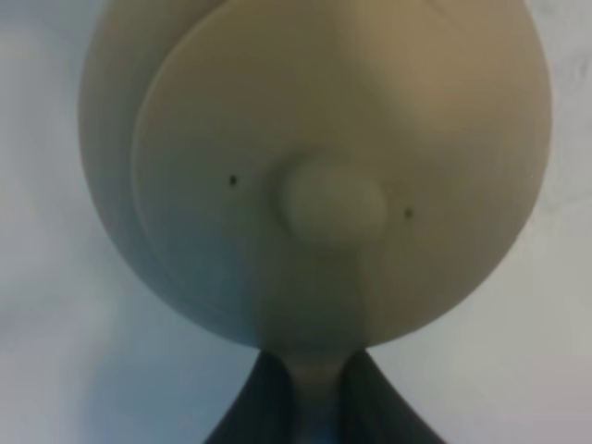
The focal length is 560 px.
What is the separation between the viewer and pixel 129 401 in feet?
1.124

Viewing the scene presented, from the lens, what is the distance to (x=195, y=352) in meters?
0.324

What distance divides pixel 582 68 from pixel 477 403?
187 millimetres

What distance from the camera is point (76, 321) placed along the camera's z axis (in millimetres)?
330

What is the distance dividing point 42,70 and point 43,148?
40 mm

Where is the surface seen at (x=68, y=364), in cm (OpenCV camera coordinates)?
(-13.6, 8.8, 34.2)

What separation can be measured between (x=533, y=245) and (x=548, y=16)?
110 millimetres

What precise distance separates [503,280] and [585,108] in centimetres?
9.3

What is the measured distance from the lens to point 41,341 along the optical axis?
1.109 ft

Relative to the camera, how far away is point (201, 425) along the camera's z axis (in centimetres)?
34.0

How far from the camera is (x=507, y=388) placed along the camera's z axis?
31.7cm

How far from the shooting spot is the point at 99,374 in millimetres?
340

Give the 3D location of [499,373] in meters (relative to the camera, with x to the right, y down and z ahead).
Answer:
(0.114, 0.086, 0.315)

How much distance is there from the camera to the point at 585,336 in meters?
0.301

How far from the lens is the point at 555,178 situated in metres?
0.277

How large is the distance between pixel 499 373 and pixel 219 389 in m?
0.158

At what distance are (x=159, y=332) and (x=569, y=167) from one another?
0.234 metres

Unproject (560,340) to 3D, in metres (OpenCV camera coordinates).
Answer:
(0.142, 0.065, 0.304)
